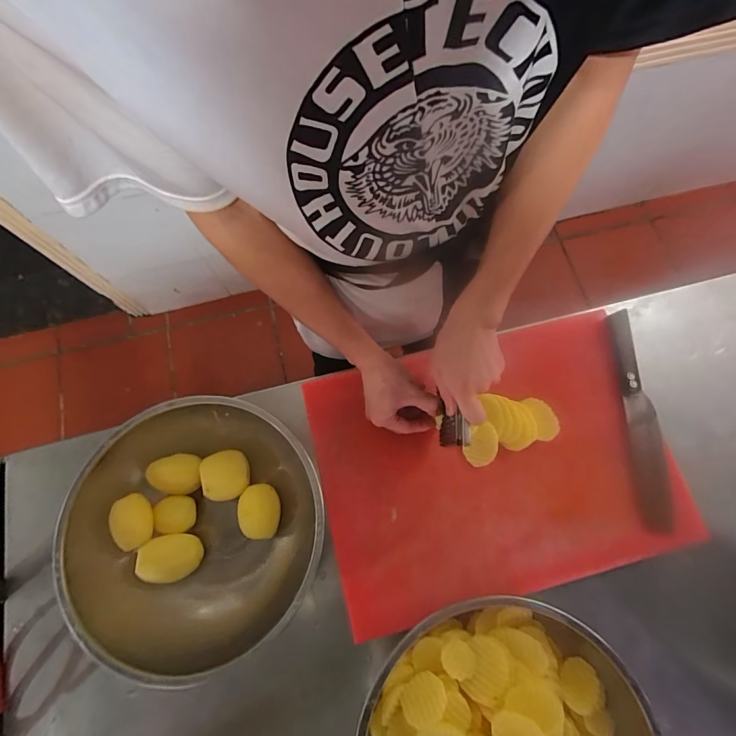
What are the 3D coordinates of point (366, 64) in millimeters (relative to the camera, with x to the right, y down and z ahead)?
(-1, -170, 212)

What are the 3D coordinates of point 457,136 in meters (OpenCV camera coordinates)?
(0.067, -0.173, 0.282)

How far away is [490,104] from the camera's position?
25.9 cm

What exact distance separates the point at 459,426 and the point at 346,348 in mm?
167

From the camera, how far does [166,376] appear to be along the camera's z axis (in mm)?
1775

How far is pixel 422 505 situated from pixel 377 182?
1.368 ft

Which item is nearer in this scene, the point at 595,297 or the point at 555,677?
the point at 555,677

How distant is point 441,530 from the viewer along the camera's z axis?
522mm

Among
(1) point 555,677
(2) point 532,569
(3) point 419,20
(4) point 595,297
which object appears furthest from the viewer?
(4) point 595,297

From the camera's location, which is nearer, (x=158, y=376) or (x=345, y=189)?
(x=345, y=189)

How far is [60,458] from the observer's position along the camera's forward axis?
59.8 cm

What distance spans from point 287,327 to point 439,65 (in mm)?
1485

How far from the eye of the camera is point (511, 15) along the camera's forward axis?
205mm

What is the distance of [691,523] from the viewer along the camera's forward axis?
0.536 meters

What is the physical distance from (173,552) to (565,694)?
19.53 inches

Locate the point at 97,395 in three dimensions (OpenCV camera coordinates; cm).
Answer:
(-112.1, 11.3, 156.9)

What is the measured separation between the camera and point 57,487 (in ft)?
1.927

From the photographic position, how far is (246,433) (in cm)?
55.8

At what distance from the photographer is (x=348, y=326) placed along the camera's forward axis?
0.462 meters

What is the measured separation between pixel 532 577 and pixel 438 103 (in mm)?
548

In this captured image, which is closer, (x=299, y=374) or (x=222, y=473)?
(x=222, y=473)

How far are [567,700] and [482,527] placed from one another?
194mm

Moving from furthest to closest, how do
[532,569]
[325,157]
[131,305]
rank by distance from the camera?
[131,305] → [532,569] → [325,157]
